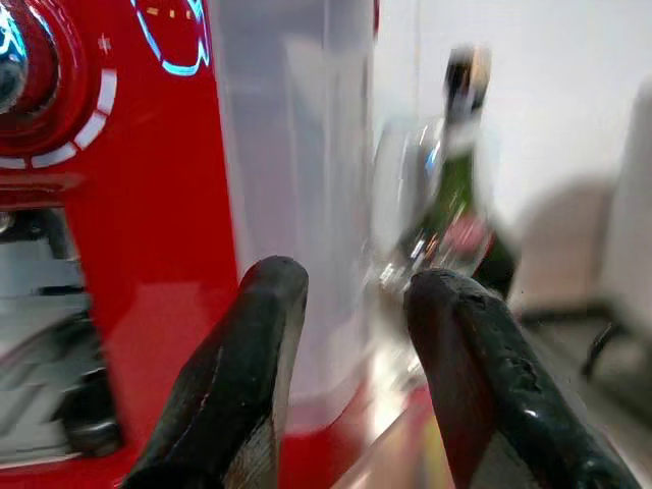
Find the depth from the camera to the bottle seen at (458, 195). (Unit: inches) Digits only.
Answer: 12.5
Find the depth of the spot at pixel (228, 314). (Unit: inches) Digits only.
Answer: 2.9
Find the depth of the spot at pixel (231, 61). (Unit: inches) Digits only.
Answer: 5.8
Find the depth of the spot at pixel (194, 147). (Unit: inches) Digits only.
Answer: 6.0
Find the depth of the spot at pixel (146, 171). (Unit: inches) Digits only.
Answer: 6.0
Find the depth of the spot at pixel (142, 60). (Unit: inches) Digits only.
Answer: 5.5
